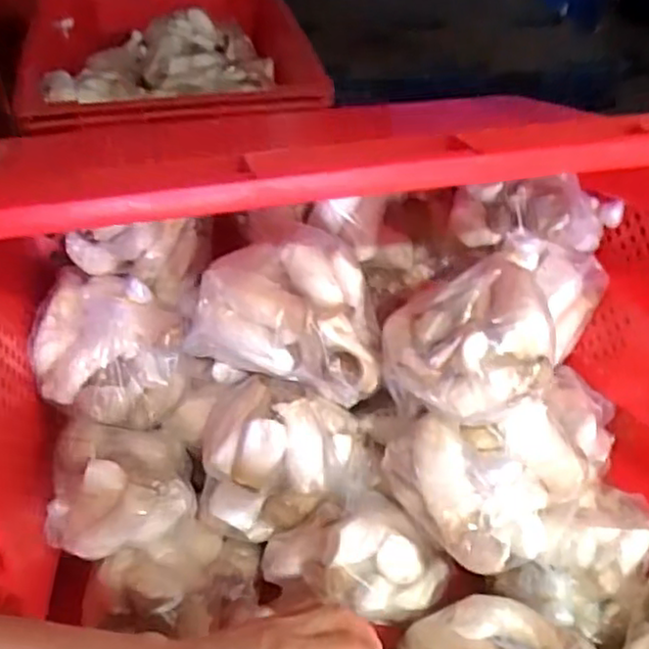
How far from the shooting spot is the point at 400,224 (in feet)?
2.27

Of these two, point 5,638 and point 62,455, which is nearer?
point 5,638

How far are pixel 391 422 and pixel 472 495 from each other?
13.9cm

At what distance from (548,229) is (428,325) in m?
0.18

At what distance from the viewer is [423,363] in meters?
0.52

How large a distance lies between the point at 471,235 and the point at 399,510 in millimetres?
258

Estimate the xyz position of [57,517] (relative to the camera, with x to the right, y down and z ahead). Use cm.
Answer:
(-22.7, 16.4, 59.0)

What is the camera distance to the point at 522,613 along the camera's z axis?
519mm

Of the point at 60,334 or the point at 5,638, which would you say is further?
the point at 60,334

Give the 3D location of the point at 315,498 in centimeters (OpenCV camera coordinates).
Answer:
(-0.7, 14.9, 59.3)

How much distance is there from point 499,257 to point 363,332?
12.5 cm

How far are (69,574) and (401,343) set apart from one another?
0.38 metres

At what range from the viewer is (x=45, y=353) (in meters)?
0.60

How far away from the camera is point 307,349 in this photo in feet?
1.86

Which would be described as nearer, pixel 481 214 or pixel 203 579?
pixel 203 579

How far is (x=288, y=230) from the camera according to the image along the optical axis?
589 millimetres

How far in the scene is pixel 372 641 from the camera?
1.531 feet

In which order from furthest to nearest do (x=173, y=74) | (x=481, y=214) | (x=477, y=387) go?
(x=173, y=74) → (x=481, y=214) → (x=477, y=387)

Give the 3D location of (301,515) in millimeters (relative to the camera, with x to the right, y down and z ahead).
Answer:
(-20, 165, 596)

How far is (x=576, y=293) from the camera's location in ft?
2.03

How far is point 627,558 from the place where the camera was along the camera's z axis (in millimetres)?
560

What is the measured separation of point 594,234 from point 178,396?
420mm

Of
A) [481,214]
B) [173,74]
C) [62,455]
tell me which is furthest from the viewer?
[173,74]
